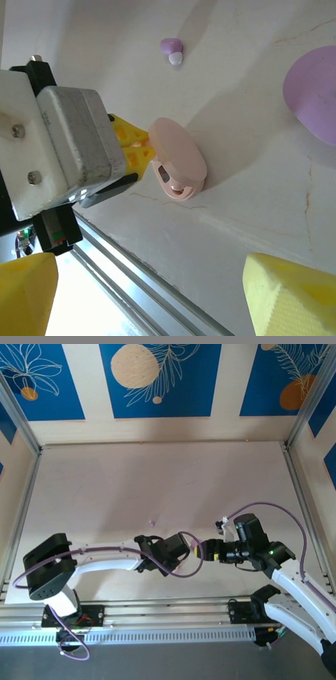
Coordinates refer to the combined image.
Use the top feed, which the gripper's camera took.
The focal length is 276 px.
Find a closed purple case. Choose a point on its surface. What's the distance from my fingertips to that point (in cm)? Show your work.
Where the fingertips would meet: pixel (151, 266), depth ≈ 9.4 cm
Closed purple case: pixel (334, 94), depth ≈ 14.1 cm
Forward = object depth − fingertip depth = 14.1 − 9.4 = 4.7 cm
Right of the fingertips ≈ 9.6 cm
Down from the fingertips ≈ -7.2 cm
Straight-line distance = √(forward² + right² + down²) = √(4.7² + 9.6² + (-7.2)²) = 12.9 cm
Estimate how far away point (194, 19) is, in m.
0.236
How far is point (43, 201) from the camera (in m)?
0.107
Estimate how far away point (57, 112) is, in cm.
10.0
